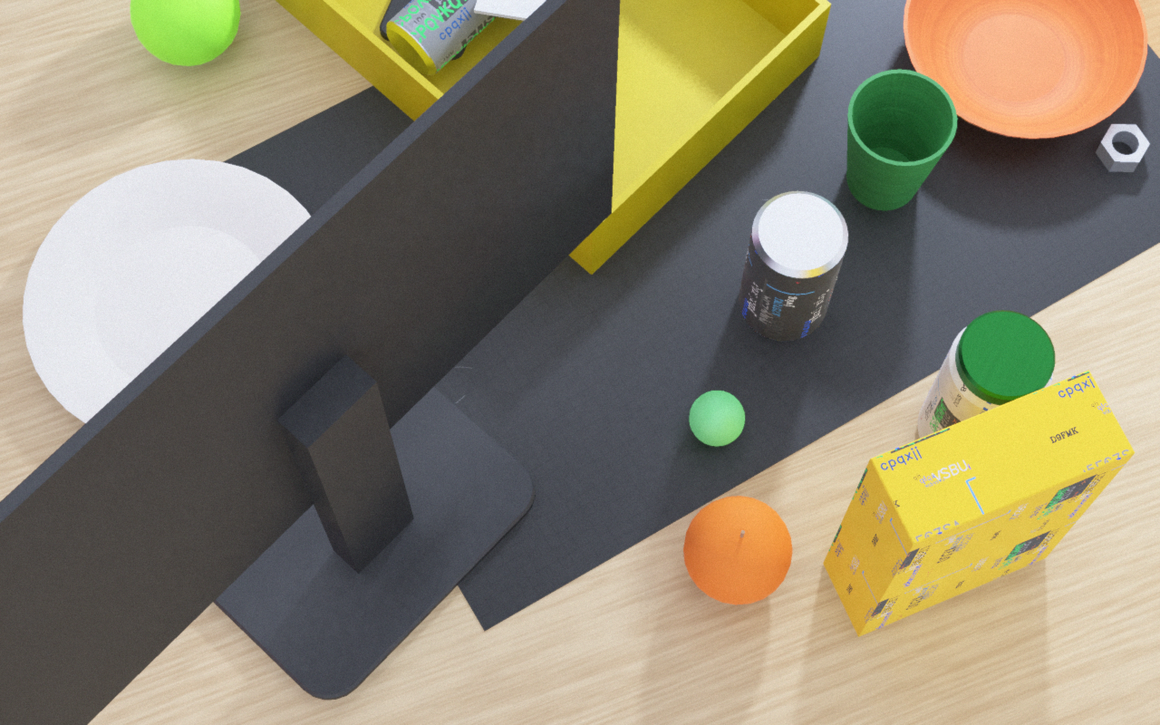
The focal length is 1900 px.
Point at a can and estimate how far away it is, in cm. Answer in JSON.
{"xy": [792, 265], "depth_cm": 129.1}
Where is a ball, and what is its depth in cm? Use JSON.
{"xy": [717, 418], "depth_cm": 133.9}
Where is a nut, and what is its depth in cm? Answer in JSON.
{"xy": [1126, 137], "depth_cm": 145.6}
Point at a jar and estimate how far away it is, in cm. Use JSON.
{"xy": [988, 369], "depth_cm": 123.4}
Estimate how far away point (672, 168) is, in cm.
139.6
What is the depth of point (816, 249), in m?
1.295
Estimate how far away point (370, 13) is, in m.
1.501
